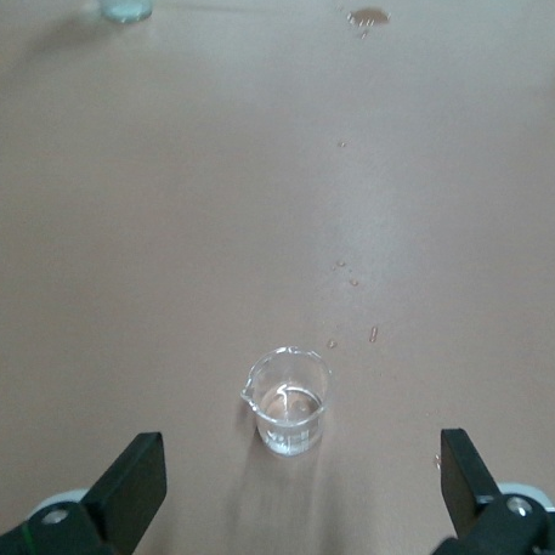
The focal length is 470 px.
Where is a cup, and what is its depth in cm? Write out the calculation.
Pixel: (286, 391)
Opposite edges: (270, 352), (315, 444)
Apparent size = √((315 − 270)² + (444 − 352)²) = 102 px
Real size ≈ 7.4 cm
Distance = focal length × real size ÷ apparent size = 470 × 7.4 ÷ 102 = 34.1 cm
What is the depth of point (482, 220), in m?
0.455
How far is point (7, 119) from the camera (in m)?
0.512
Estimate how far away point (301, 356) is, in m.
0.347
